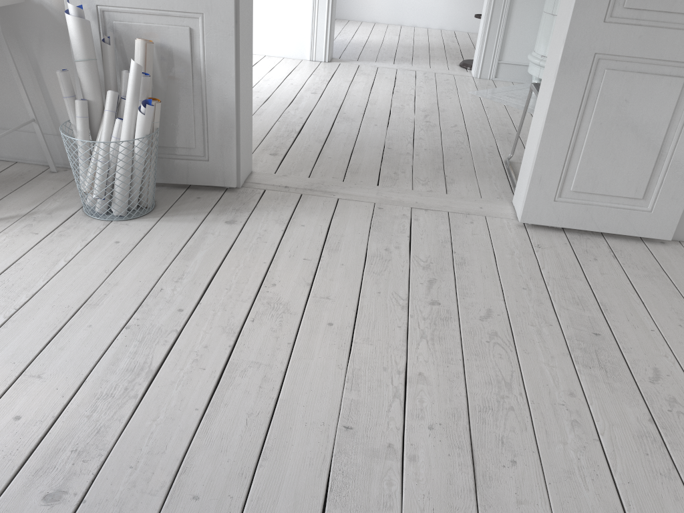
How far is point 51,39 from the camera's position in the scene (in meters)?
2.58

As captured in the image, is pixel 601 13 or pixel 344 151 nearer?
pixel 601 13

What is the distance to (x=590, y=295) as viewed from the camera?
2.20 m

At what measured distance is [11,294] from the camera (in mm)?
1921

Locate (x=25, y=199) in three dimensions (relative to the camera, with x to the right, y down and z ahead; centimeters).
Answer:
(-135, -24, 253)

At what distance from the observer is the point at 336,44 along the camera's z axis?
6.26 m

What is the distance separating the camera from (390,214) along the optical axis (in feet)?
8.83

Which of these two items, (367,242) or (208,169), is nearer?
(367,242)

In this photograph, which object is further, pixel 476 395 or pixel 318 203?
pixel 318 203

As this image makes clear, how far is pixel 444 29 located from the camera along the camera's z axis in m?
7.79

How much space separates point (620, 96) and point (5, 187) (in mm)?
2625

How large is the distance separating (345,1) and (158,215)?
6.20 meters

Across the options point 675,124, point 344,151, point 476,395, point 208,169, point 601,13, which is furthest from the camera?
point 344,151

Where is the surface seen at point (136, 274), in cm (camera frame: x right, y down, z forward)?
(-72, 7, 209)

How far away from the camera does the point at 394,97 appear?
4.53 metres

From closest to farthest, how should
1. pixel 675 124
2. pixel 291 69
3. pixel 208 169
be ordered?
pixel 675 124 → pixel 208 169 → pixel 291 69

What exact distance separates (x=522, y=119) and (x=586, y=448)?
2208mm

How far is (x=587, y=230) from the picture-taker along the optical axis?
8.86 ft

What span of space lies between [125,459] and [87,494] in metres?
0.11

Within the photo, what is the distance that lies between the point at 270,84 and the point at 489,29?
2.03 meters

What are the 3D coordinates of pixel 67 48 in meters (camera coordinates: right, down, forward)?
(-1.20, -0.90, 2.59)

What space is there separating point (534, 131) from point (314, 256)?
3.81 feet

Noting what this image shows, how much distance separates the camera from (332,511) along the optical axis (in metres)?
1.31
